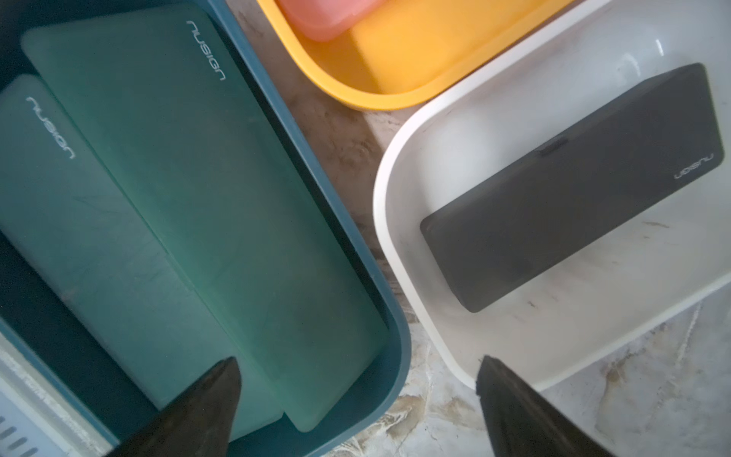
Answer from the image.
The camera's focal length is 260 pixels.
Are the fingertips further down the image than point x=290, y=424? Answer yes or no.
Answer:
No.
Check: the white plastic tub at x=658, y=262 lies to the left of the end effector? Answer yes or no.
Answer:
No.
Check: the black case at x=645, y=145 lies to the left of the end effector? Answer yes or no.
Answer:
No.
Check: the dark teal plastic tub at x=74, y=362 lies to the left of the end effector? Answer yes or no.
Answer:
Yes.
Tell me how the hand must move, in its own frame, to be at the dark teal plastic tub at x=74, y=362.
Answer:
15.0 cm left, 3.1 cm down, 2.6 cm forward.
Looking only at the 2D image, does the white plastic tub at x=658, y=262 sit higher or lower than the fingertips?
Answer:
Higher.
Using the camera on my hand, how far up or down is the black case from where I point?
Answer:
5.8 cm up.
